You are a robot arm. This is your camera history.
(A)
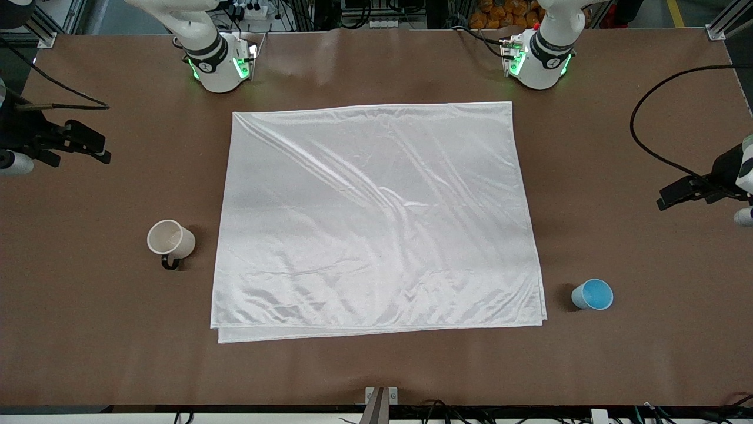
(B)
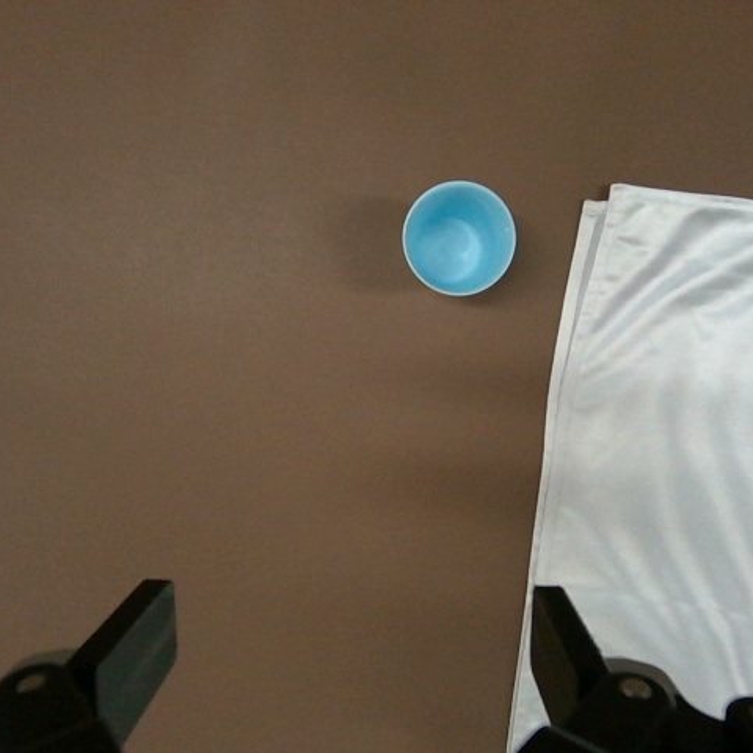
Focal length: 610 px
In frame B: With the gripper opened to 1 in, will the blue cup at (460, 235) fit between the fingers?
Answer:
No.
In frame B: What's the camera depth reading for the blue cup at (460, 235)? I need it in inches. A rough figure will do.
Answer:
19 in.
